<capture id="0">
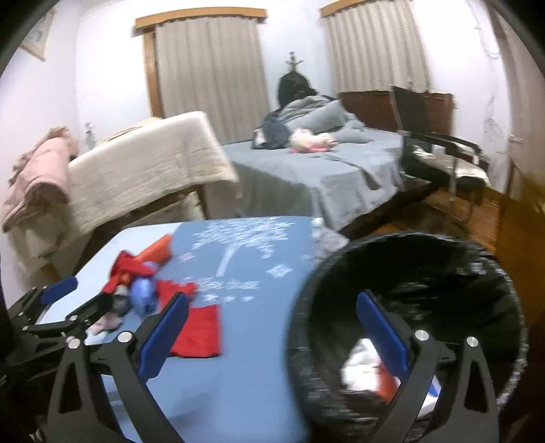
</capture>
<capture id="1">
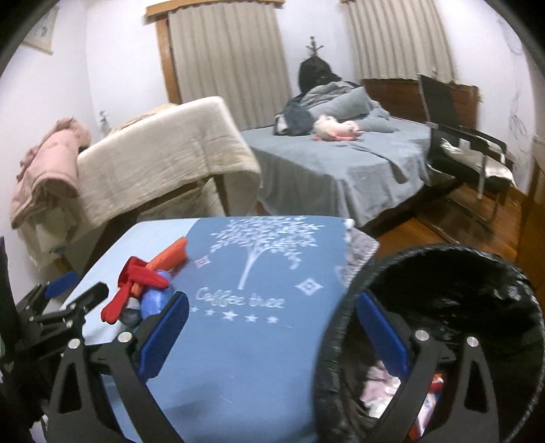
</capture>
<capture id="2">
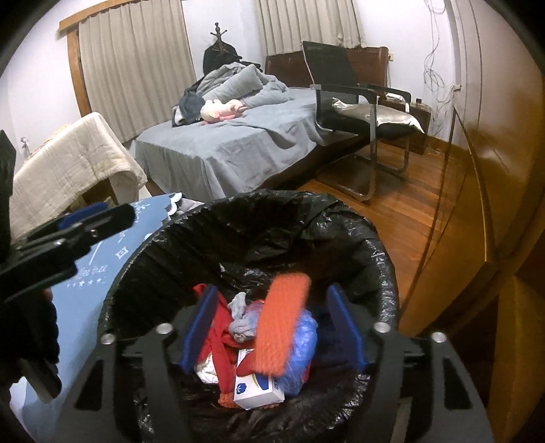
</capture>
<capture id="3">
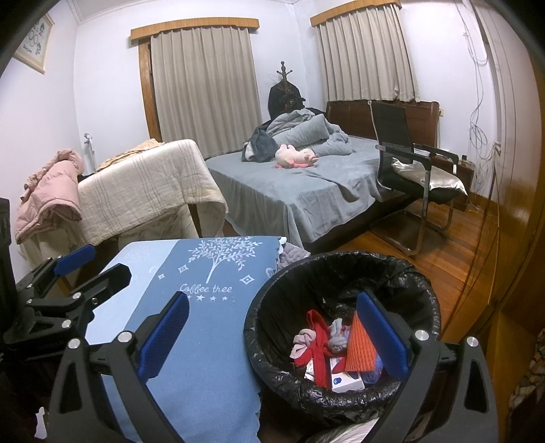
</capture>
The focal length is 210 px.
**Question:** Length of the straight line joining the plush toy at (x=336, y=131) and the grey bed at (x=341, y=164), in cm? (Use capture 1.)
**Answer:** Roughly 41.0cm in a straight line.

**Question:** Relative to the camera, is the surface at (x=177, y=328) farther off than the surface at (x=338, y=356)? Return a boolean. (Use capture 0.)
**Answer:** False

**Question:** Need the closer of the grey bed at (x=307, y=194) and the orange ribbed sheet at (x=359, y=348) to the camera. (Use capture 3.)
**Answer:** The orange ribbed sheet, by the look of it.

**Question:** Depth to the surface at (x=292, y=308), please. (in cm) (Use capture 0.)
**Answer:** The depth is 25.0cm.

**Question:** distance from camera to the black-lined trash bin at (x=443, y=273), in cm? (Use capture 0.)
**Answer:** Somewhere near 26.7cm.

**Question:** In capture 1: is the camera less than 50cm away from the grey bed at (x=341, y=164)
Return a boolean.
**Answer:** False

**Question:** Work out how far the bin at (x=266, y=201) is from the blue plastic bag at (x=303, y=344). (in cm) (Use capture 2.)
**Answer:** Around 20.0cm, point to point.

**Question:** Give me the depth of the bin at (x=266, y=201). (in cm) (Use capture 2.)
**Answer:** It's 30.4cm away.

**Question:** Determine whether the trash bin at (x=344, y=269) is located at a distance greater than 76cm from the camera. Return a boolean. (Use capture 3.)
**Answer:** False

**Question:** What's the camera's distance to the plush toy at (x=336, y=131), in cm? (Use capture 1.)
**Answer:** I'd estimate 106.2cm.

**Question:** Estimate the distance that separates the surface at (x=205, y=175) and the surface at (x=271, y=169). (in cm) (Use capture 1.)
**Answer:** My estimate is 65.0cm.

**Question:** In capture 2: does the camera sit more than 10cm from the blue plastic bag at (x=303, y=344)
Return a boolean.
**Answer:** True

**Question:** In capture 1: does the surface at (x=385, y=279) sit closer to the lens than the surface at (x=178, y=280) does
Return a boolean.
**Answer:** True

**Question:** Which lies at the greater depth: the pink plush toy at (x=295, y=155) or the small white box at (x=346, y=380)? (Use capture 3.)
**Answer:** The pink plush toy is more distant.

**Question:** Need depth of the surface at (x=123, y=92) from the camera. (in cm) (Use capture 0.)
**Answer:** Somewhere near 159.7cm.

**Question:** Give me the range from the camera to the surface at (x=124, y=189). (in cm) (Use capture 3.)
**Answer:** Looks like 67.8cm.

